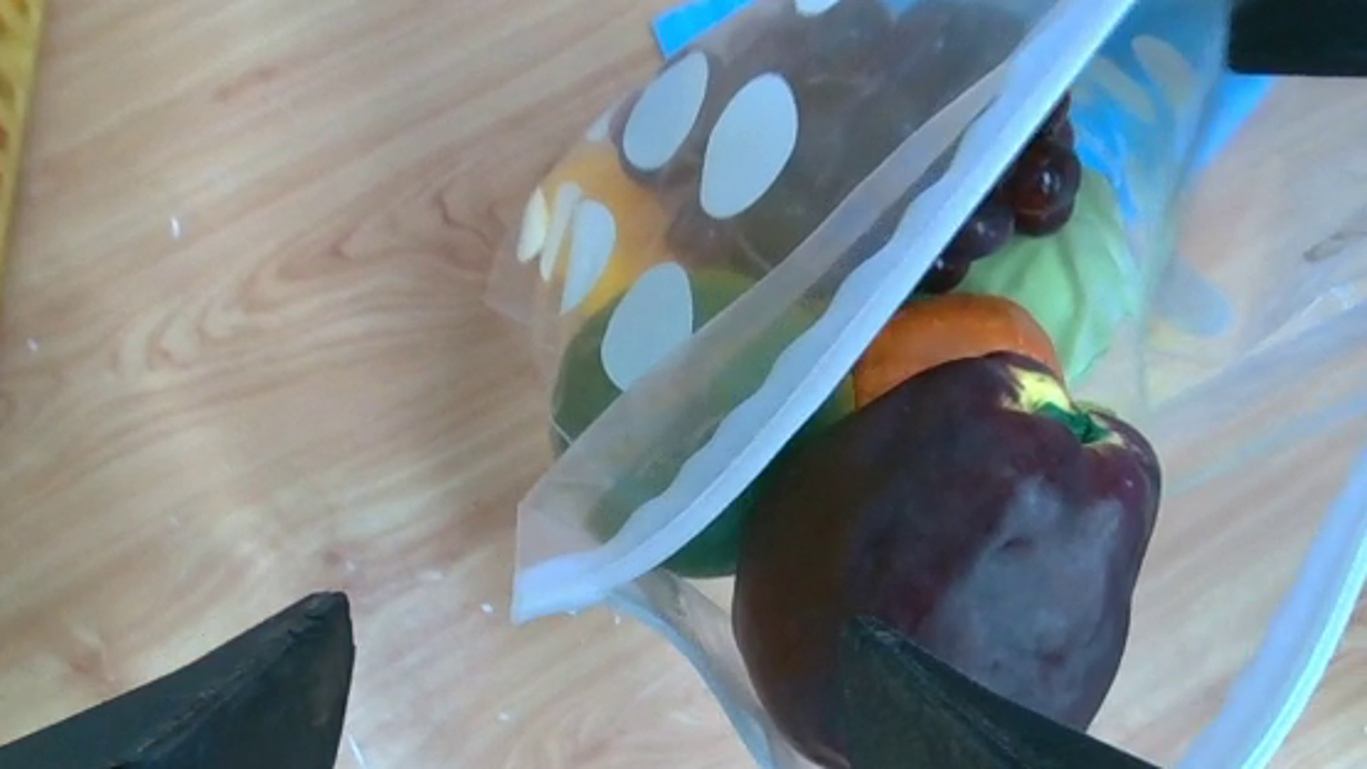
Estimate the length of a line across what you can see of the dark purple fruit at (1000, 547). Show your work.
Physical size ≈ 7.5 cm
Endpoints: (735, 599), (1156, 518)
Size in pixels = √((1156 − 735)² + (599 − 518)²) = 429 px
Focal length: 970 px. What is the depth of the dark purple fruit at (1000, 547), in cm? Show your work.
Depth = focal length × physical size / size in pixels = 970 × 7.5 / 429 = 17.0 cm
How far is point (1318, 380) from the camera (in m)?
0.379
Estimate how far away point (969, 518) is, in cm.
15.8
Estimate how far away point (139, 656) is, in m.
0.340
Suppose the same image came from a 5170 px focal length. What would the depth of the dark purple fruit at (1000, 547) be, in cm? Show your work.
Depth = focal length × physical size / size in pixels = 5170 × 7.5 / 429 = 90.4 cm
